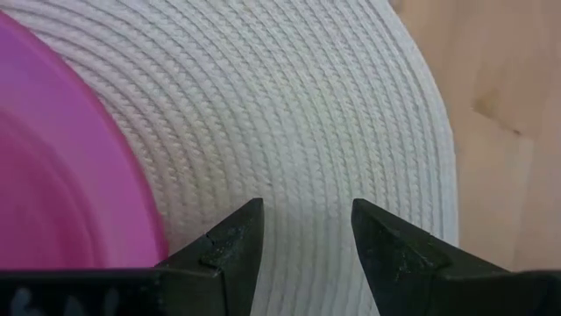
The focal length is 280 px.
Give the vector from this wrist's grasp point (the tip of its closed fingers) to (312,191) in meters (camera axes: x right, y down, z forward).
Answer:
(0.001, -0.007, 0.001)

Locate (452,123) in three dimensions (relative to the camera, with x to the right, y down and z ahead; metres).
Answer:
(0.079, -0.017, 0.131)

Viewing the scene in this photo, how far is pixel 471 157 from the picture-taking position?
13.5cm

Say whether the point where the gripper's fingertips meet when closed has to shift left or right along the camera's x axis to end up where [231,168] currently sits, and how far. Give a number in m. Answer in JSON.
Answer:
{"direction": "left", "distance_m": 0.029}

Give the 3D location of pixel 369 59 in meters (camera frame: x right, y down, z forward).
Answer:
(0.037, -0.043, 0.121)

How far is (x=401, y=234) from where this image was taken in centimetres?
7.4

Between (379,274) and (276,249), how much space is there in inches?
1.52

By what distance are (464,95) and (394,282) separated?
10.4 cm

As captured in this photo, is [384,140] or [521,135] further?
[521,135]

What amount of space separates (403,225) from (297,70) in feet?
0.231

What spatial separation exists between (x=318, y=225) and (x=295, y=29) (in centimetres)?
7.9

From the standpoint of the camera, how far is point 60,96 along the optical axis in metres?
0.093

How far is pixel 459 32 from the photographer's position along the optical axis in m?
0.139

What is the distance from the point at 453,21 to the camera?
0.456 feet

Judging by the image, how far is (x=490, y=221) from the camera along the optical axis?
0.134 meters

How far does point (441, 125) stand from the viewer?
0.418 ft

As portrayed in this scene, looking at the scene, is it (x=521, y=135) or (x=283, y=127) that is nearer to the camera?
(x=283, y=127)

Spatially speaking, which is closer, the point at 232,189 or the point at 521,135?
the point at 232,189

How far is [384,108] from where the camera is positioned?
121mm

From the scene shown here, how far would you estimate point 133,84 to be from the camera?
0.100m

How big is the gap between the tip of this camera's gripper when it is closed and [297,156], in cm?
2.1

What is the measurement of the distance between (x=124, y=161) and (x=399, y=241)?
0.089m

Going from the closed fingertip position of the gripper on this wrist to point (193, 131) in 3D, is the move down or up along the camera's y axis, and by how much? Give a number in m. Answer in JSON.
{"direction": "up", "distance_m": 0.030}

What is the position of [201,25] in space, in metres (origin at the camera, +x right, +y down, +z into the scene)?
(-0.032, -0.053, 0.110)

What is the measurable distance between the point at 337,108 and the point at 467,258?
71mm
